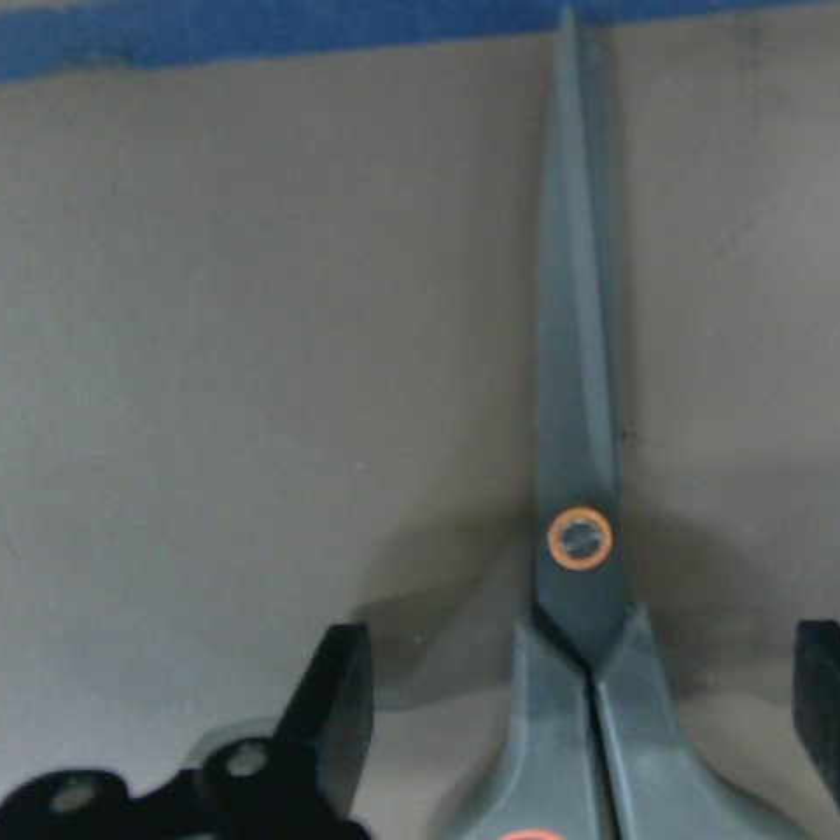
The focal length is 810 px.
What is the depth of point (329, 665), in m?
0.121
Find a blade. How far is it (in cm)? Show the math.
Position in the image: (574, 415)
Edges: (540, 338), (611, 335)
Size in the image = √((611 − 540)² + (338 − 335)²) = 71 px
True size ≈ 1.2 cm
Distance = focal length × true size / size in the image = 810 × 1.2 / 71 = 13.7 cm
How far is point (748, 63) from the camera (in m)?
0.130
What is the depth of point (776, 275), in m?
0.137
